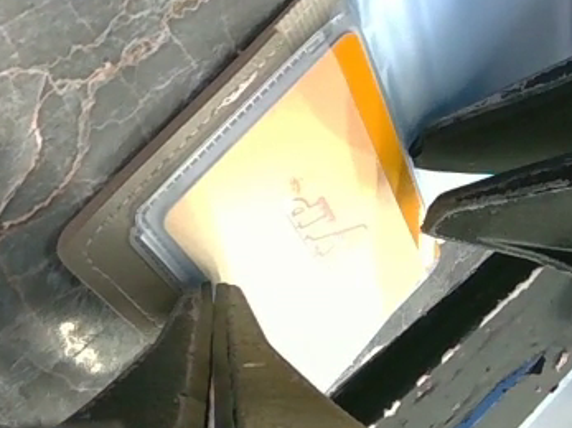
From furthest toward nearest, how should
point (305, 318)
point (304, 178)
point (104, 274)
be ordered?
point (305, 318) > point (304, 178) > point (104, 274)

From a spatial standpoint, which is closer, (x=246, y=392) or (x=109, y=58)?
(x=246, y=392)

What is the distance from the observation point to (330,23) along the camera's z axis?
0.471 ft

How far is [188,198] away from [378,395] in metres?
0.145

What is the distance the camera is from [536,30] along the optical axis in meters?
0.200

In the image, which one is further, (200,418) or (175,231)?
(175,231)

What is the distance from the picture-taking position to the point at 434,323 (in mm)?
271

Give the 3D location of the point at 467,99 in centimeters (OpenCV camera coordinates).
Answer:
(4.6, -3.0, 18.9)

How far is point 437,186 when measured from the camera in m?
0.197

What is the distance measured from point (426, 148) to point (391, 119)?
0.048 feet

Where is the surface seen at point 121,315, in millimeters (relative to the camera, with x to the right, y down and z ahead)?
(-33, 20, 141)

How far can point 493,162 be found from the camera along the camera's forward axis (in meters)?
0.183

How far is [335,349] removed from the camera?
0.192 metres

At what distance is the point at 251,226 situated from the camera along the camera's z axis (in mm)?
149

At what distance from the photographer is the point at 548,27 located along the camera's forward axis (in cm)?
20.4

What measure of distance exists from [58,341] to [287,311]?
0.057m

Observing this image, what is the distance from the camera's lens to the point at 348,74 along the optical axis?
6.00 inches

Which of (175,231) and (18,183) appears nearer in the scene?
(18,183)

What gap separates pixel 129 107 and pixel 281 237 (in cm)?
5.0

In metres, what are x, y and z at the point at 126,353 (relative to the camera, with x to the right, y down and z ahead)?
(-0.034, 0.029, 0.148)

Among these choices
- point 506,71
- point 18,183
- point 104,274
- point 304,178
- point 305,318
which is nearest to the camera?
point 18,183

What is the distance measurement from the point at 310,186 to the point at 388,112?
27 mm

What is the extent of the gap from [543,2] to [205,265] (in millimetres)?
119
